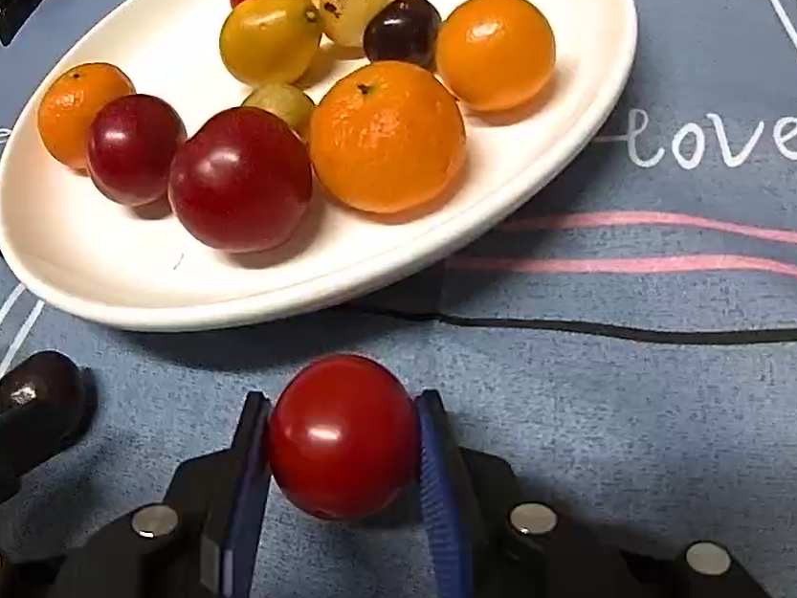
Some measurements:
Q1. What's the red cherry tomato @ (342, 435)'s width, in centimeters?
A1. 2.8 cm.

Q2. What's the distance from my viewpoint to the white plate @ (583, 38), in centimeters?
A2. 17.7 cm.

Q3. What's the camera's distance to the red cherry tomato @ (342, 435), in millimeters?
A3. 101 mm.

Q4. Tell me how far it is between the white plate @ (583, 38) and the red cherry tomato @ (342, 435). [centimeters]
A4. 15.4 cm.

